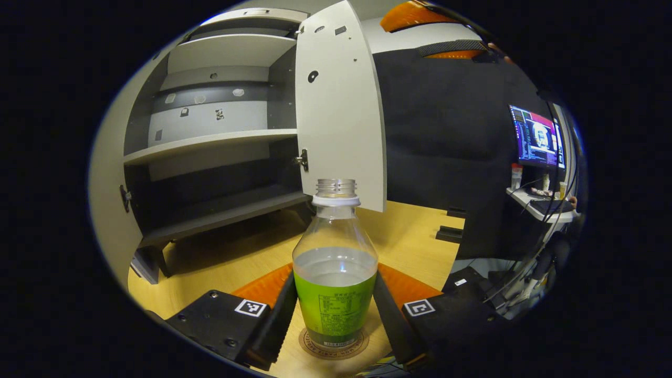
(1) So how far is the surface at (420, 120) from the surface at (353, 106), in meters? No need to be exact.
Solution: 0.94 m
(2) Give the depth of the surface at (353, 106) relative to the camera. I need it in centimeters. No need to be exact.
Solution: 26 cm
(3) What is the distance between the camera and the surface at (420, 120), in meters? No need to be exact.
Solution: 0.94 m
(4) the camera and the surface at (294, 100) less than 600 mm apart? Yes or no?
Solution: Yes
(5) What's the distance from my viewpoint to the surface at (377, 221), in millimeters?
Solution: 492 mm
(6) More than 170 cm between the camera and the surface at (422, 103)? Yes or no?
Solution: No
